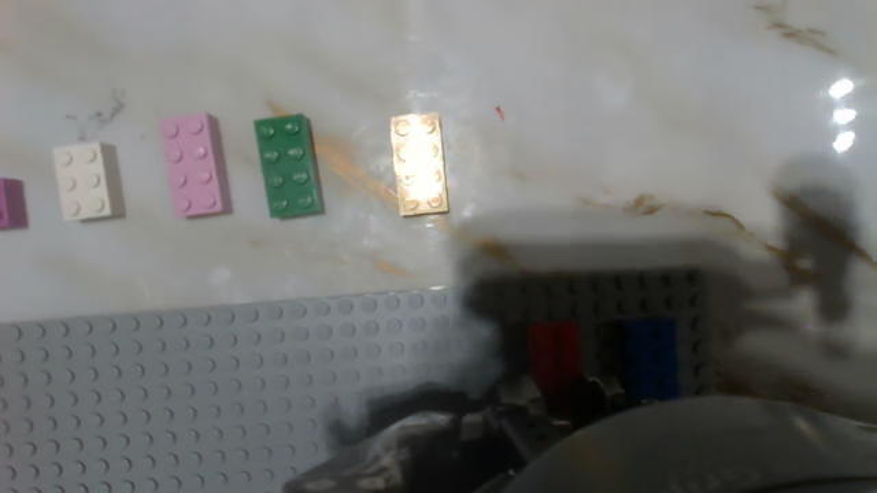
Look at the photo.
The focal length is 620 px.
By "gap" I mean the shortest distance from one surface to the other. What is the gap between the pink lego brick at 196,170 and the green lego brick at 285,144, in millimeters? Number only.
13
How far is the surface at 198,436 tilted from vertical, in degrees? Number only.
87
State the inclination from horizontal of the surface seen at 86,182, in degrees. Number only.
3
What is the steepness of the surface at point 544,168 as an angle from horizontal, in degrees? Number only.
0
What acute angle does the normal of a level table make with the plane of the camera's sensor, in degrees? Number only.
87
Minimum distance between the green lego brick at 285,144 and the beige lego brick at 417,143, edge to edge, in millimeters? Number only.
25
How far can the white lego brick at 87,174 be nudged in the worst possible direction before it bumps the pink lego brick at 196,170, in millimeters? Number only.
18
